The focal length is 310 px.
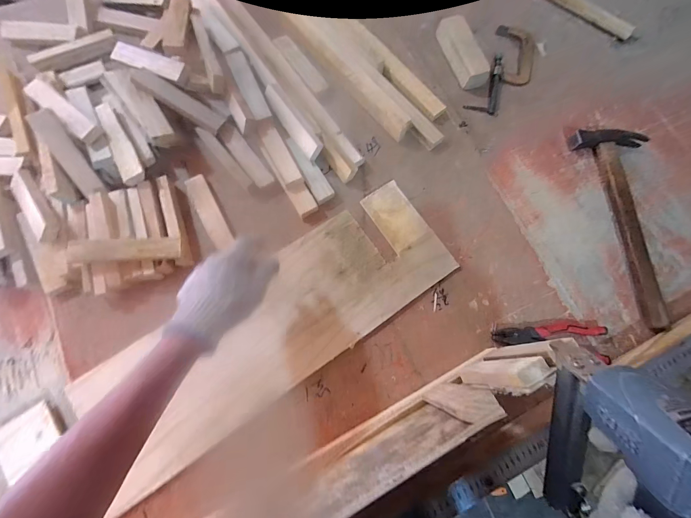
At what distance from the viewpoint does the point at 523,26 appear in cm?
72.1

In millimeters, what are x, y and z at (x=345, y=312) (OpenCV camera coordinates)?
(0, 89, 520)

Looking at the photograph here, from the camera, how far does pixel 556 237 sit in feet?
1.897

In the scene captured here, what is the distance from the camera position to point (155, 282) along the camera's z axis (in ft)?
1.733

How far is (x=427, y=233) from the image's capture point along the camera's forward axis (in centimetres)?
56.3

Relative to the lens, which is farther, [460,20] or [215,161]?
[460,20]

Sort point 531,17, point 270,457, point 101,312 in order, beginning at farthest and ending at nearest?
1. point 531,17
2. point 101,312
3. point 270,457

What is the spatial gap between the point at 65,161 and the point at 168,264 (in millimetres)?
243

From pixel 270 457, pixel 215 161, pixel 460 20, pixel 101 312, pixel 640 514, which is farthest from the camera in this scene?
pixel 460 20

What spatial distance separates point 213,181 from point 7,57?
0.453 meters

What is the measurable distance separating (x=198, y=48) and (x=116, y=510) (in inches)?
29.44

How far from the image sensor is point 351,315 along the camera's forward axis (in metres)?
0.521

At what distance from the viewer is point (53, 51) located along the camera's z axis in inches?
23.52

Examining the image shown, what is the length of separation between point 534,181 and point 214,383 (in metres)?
0.682

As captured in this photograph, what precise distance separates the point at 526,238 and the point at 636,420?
414 millimetres

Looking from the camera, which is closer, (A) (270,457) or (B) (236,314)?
(B) (236,314)

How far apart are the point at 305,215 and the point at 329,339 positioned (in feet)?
0.721

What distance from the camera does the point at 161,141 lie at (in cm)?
52.5

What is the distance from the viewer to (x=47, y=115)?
50.3 cm

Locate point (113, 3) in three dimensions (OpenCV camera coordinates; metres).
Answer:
(-0.476, -0.523, 0.638)

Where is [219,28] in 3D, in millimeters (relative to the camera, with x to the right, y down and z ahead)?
(-242, -443, 598)

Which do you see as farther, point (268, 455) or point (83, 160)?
point (83, 160)

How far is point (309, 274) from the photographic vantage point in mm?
527
